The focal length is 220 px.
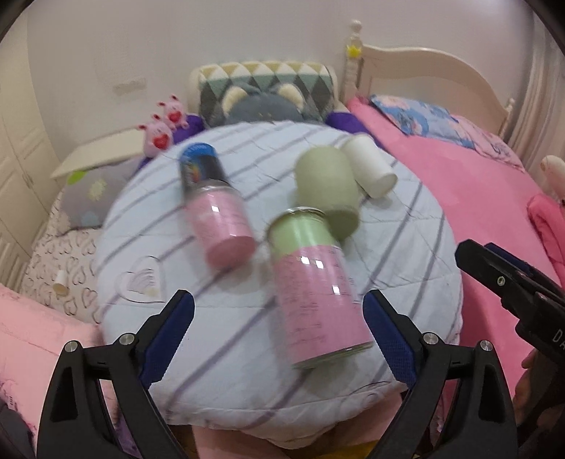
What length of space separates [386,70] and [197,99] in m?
1.064

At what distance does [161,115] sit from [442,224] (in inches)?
56.03

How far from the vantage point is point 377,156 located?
0.987ft

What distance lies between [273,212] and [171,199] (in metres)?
0.155

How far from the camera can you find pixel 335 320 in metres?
0.142

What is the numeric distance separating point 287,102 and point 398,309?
929mm

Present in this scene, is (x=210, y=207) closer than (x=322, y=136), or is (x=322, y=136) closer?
(x=210, y=207)

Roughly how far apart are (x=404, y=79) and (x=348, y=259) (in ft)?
4.559

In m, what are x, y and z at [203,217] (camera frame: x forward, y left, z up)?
(0.212, 0.078, 0.012)

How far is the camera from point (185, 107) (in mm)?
1006

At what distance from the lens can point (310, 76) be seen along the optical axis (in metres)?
0.916

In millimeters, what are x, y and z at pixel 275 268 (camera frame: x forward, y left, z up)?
(190, 6, -33)

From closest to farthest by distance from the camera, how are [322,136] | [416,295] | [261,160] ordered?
[416,295]
[261,160]
[322,136]

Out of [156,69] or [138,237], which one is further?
[156,69]

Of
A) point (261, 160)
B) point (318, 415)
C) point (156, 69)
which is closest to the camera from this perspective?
point (318, 415)

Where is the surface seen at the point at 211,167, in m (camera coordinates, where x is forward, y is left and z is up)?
(0.263, 0.088, 0.078)

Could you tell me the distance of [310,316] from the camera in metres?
0.147

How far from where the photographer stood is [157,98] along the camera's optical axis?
101.9 centimetres

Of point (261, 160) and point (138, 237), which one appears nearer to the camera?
point (138, 237)

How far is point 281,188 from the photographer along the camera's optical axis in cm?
32.9

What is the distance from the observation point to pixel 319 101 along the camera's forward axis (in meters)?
0.958

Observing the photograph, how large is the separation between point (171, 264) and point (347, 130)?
85.4 centimetres

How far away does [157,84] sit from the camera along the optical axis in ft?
3.117
